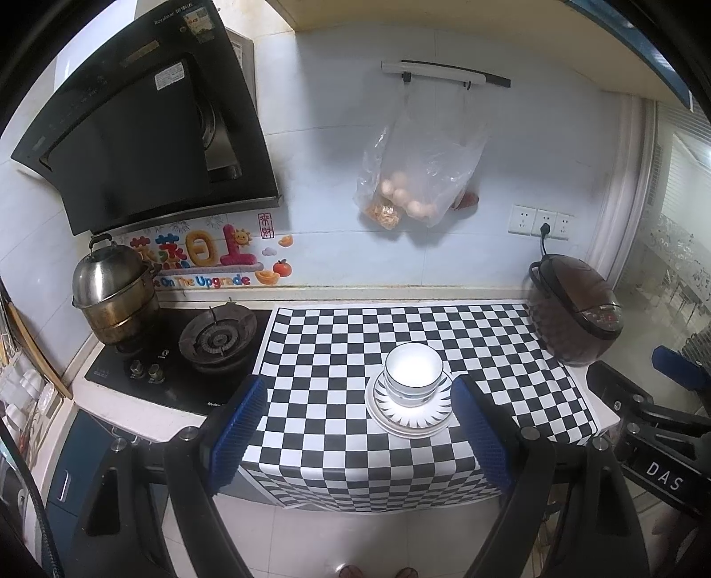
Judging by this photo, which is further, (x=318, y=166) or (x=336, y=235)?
(x=336, y=235)

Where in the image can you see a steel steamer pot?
(113, 294)

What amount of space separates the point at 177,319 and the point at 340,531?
99.0 cm

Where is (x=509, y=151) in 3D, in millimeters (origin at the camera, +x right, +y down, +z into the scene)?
(375, -370, 507)

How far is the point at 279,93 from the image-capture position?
1.543ft

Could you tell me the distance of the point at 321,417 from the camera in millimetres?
503

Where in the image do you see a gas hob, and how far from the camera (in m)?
(218, 340), 0.652 m

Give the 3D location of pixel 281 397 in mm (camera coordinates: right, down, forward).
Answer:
(-158, 202, 542)

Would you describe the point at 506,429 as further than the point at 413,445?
No

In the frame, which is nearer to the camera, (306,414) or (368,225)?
(306,414)

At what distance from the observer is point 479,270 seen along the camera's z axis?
0.73 m

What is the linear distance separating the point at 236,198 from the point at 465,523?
4.449 feet

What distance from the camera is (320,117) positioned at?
511 millimetres

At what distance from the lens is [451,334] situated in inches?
26.34

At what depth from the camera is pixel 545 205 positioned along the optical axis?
22.60 inches

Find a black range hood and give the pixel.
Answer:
(147,134)

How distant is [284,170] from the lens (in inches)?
23.73

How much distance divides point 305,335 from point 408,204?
1.344 ft

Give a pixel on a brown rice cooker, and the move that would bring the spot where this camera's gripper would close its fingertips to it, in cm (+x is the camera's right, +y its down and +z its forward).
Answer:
(573, 307), offset (47.5, -2.5, 31.8)

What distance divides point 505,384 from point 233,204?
2.522 feet

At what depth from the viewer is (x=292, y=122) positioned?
0.52m
